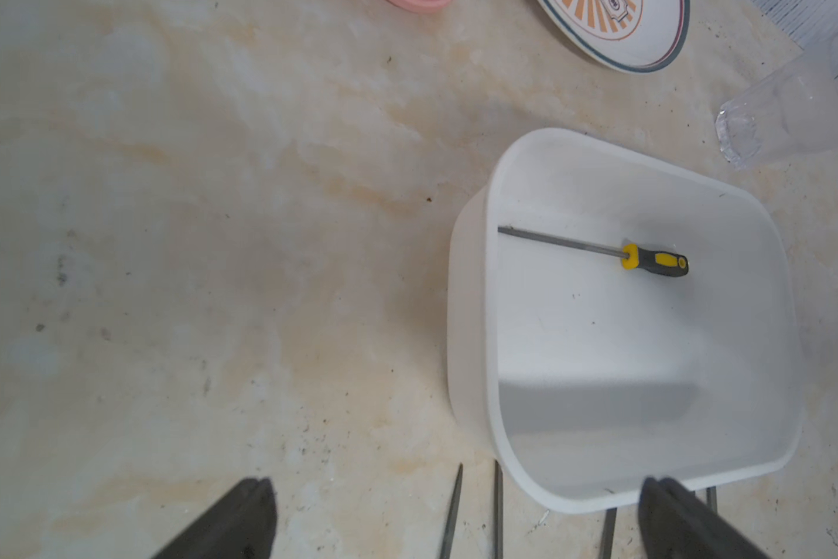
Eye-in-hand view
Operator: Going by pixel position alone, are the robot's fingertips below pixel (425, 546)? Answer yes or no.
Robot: no
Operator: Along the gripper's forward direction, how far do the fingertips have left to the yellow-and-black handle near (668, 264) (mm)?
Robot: 187 mm
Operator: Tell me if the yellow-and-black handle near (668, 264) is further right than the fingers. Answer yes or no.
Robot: yes
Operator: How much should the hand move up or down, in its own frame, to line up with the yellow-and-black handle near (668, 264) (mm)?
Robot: 43 mm down
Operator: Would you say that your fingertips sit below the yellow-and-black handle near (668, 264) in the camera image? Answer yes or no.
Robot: yes
